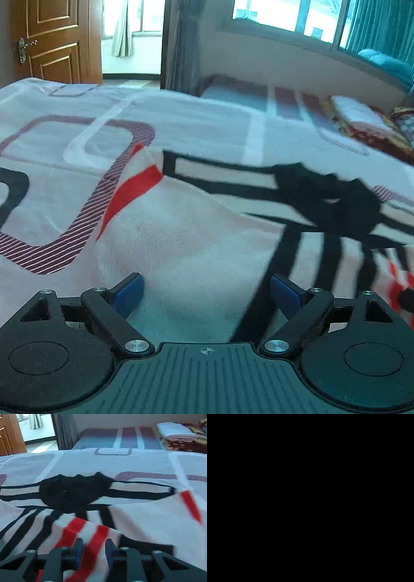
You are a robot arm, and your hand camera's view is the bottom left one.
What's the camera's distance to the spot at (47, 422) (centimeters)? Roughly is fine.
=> 309 cm
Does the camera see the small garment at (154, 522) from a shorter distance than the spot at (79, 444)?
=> yes
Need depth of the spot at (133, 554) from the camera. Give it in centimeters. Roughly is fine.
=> 9 cm
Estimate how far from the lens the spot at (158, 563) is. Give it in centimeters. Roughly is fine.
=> 7 cm
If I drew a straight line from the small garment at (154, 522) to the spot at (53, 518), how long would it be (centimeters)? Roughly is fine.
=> 15 cm
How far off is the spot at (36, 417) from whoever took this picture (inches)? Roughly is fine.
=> 117 in
